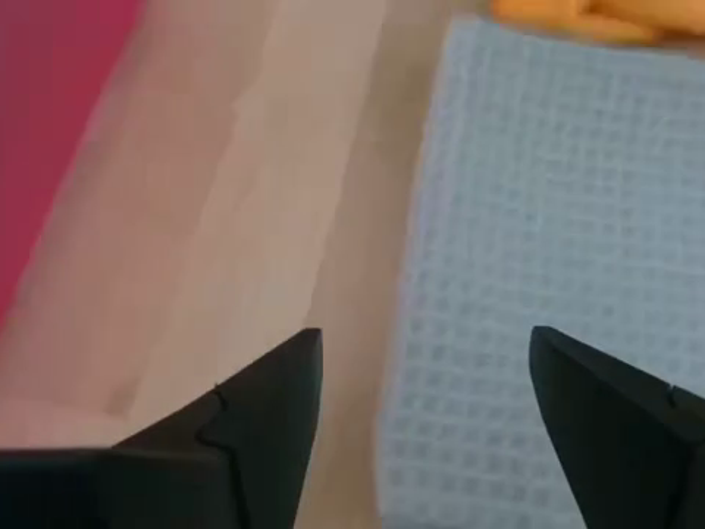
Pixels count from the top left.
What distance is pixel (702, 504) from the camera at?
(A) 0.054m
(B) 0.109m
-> A
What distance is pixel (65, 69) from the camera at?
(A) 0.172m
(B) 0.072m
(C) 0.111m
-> A
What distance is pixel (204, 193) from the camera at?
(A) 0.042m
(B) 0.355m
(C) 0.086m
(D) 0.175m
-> D
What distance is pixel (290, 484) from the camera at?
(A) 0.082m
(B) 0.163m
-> A
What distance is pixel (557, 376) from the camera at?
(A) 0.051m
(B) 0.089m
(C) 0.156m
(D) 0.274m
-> B
